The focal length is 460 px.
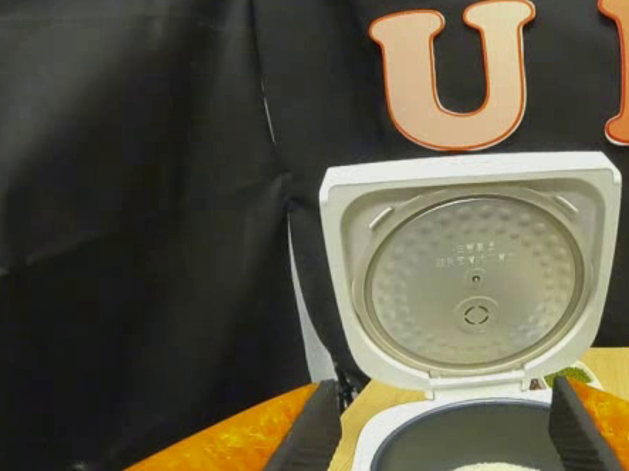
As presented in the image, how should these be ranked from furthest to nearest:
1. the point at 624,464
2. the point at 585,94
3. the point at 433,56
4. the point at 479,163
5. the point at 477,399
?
the point at 433,56 → the point at 585,94 → the point at 477,399 → the point at 479,163 → the point at 624,464

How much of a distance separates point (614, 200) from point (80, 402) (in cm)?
80.2

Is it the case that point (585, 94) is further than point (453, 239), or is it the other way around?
point (585, 94)

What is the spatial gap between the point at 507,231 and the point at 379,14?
74.7 cm

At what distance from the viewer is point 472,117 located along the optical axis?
31.24 inches

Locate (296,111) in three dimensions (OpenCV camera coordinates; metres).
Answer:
(-0.054, -0.331, 1.049)

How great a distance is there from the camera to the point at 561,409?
11.8 centimetres

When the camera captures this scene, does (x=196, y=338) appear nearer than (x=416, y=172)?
No

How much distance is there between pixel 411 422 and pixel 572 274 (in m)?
0.218

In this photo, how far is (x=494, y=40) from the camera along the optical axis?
0.707 m

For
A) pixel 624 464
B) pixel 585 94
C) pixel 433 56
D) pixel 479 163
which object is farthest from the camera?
pixel 433 56

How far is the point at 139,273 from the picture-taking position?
30.76 inches

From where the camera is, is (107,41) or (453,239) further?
(107,41)

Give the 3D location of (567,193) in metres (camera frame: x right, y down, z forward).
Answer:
(0.189, -0.035, 0.302)

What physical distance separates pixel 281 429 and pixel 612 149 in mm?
747

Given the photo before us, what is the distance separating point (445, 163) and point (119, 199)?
0.600 metres

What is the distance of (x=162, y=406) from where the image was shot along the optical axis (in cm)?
79.9

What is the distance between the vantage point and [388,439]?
0.375 m

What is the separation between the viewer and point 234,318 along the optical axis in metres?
0.996

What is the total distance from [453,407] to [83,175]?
0.644 metres

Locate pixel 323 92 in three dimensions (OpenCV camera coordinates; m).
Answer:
(0.008, -0.370, 1.003)

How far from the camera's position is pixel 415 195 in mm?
341

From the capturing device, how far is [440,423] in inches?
15.72
